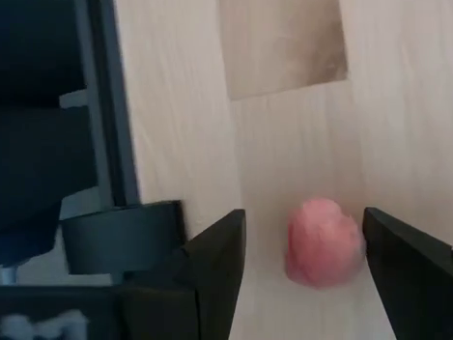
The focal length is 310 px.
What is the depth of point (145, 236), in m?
0.123
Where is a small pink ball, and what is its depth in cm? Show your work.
Pixel: (325, 256)
Edge pixels: (321, 287), (330, 200)
Apparent size = sqrt((330 - 321)^2 + (287 - 200)^2) = 87 px
Actual size ≈ 2.8 cm
Depth = focal length * actual size / apparent size = 310 * 2.8 / 87 = 10.0 cm
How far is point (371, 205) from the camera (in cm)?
11.3
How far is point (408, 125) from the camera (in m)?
0.111
